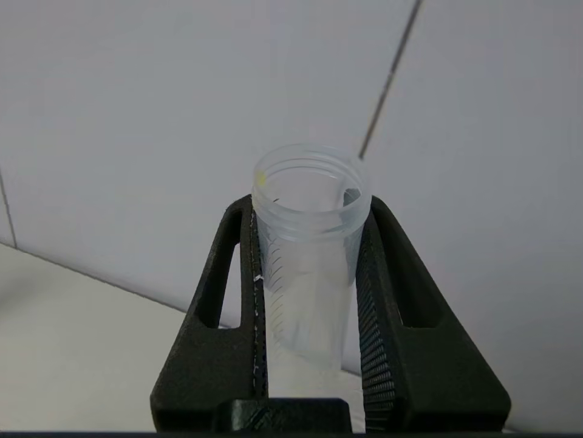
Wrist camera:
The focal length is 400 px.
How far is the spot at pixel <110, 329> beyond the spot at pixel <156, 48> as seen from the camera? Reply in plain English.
From the camera, the spot at pixel <110, 329> is more distant than the spot at pixel <156, 48> by 11.4 centimetres.

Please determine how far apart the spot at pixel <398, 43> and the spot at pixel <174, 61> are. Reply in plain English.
The spot at pixel <398, 43> and the spot at pixel <174, 61> sit about 18.8 centimetres from each other.

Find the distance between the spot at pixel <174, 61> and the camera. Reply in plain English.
The range from the camera to the spot at pixel <174, 61> is 34.3 centimetres.

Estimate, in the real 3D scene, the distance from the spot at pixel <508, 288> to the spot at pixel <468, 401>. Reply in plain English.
The distance from the spot at pixel <508, 288> to the spot at pixel <468, 401> is 34.2 centimetres.

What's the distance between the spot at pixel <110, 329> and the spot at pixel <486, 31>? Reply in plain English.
As the crow flies, the spot at pixel <110, 329> to the spot at pixel <486, 31> is 46.9 centimetres.

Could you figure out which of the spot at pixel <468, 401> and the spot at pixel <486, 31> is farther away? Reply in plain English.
Between the spot at pixel <468, 401> and the spot at pixel <486, 31>, the one lying at greater depth is the spot at pixel <486, 31>.

